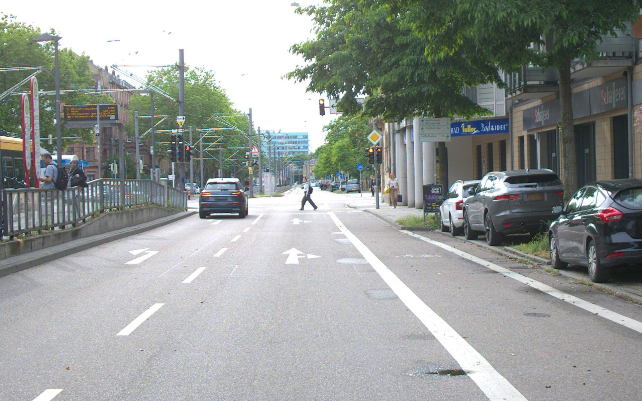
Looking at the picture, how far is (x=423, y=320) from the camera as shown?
12290mm

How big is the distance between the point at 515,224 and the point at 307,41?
567 inches

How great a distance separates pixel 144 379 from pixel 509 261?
13639mm

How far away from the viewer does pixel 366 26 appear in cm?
3439

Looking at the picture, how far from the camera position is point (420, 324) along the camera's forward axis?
11954 mm

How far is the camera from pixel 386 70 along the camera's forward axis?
37930 mm

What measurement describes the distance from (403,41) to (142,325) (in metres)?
25.5

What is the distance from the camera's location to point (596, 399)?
25.5ft

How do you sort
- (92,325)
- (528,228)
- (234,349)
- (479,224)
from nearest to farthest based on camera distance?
(234,349) < (92,325) < (528,228) < (479,224)

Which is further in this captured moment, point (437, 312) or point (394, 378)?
point (437, 312)

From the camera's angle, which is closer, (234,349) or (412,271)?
(234,349)

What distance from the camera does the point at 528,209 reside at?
24.8 metres

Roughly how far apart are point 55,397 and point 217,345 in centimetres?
274

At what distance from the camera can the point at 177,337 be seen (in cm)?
1094

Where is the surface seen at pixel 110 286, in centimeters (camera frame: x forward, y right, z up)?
(1625, -295, -127)

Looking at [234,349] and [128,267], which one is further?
[128,267]

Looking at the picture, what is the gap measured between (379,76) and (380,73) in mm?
102

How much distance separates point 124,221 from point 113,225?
172cm

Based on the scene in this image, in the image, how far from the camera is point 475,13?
843 inches

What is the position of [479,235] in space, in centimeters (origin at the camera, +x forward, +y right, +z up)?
(2835, 399, -97)

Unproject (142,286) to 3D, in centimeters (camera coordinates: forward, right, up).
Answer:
(1635, -252, -127)

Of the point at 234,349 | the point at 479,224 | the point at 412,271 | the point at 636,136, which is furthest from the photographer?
the point at 636,136

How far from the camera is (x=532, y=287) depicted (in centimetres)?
1629
